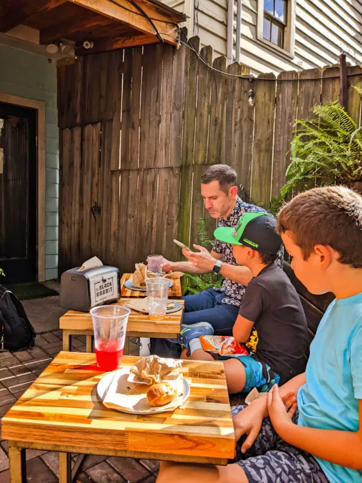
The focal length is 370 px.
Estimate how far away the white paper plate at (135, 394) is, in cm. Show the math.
Edge pixels: (96, 385), (188, 398)
Real size ≈ 30.7 cm
Size in the image = √((188 - 96)² + (398 - 385)²) = 93 px
Depth = focal length × real size / size in the image = 370 × 30.7 / 93 = 122.1 cm
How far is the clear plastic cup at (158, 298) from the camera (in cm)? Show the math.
Edge pixels: (158, 277), (157, 319)
Real size ≈ 22.6 cm
Size in the image = √((158 - 157)² + (319 - 277)²) = 42 px
Depth = focal length × real size / size in the image = 370 × 22.6 / 42 = 199.1 cm
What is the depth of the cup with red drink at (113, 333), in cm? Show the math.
Edge pixels: (107, 305), (115, 369)
Real size ≈ 24.1 cm
Size in the image = √((115 - 107)² + (369 - 305)²) = 64 px
Depth = focal length × real size / size in the image = 370 × 24.1 / 64 = 139.3 cm
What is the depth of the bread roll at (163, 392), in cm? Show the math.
Edge pixels: (146, 393), (177, 393)
Real size ≈ 9.4 cm
Size in the image = 177 - 146 = 31 px
Depth = focal length × real size / size in the image = 370 × 9.4 / 31 = 112.2 cm
